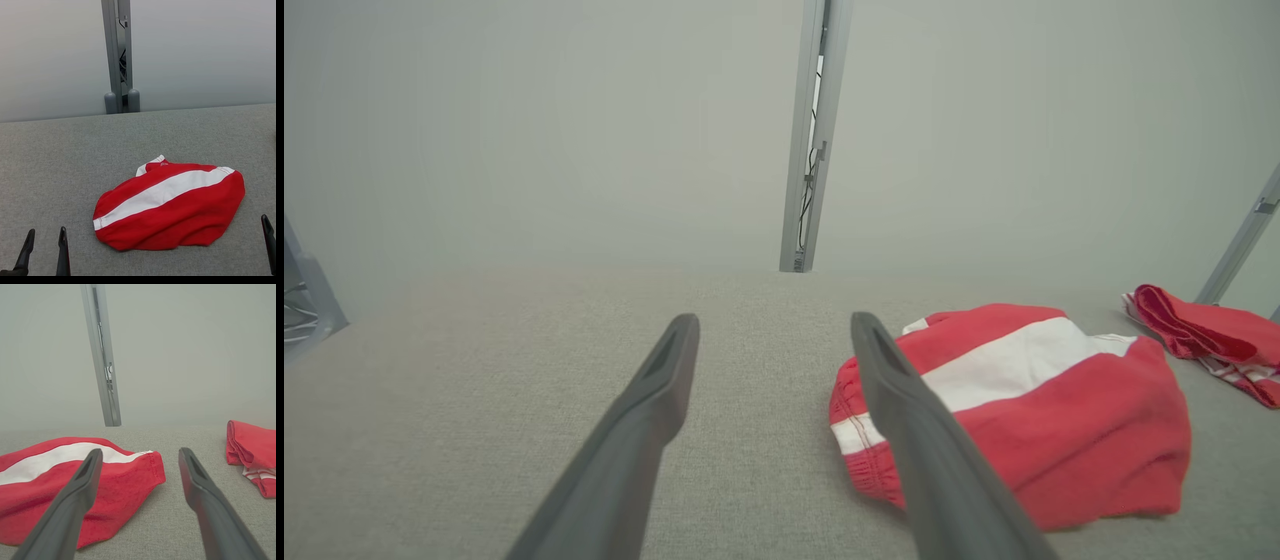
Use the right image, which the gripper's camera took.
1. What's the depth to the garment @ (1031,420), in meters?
0.217 meters
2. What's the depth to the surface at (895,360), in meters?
0.086 meters
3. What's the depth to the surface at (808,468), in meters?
0.231 meters
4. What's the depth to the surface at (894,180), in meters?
0.738 meters
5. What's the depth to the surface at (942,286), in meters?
0.487 meters
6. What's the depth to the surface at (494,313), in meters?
0.356 meters
